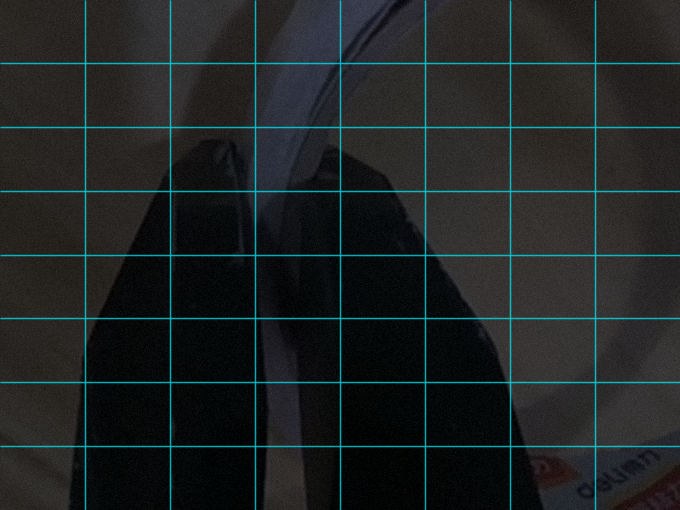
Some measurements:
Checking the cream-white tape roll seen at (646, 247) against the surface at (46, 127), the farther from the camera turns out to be the cream-white tape roll seen at (646, 247).
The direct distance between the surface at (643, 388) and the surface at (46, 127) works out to 0.11 m.
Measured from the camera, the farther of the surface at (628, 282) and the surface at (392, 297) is the surface at (628, 282).
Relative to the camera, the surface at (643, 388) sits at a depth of 0.17 m.
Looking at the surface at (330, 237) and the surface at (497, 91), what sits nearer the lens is the surface at (330, 237).
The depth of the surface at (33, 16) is 0.12 m.
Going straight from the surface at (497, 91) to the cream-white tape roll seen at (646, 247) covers 0.04 m.
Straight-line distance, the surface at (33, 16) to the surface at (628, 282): 0.10 m.
